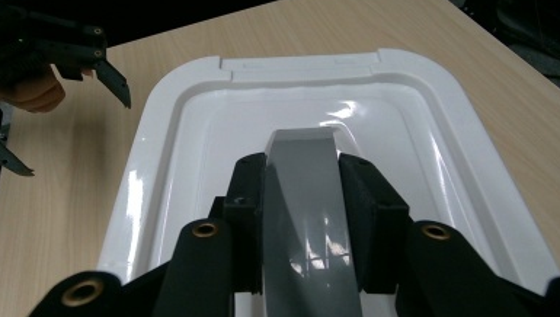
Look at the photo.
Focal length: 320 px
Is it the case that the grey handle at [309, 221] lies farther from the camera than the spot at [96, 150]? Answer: no
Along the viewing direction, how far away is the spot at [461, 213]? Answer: Depth: 5.2 inches.
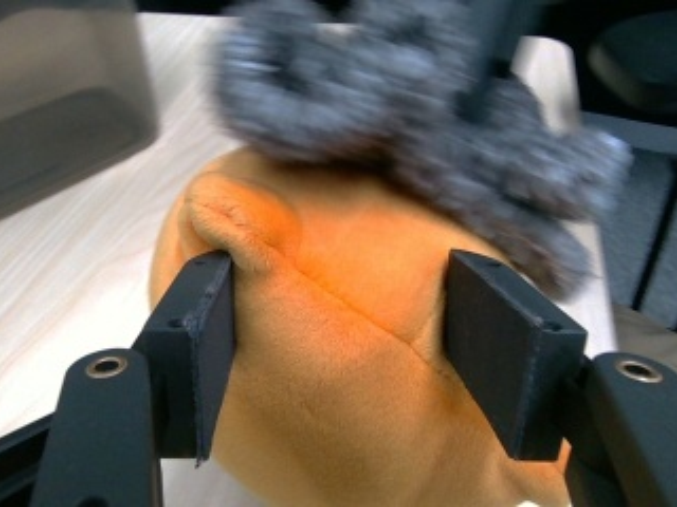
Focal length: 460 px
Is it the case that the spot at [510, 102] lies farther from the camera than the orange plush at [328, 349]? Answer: yes
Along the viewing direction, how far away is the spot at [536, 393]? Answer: Depth: 2.8 inches.
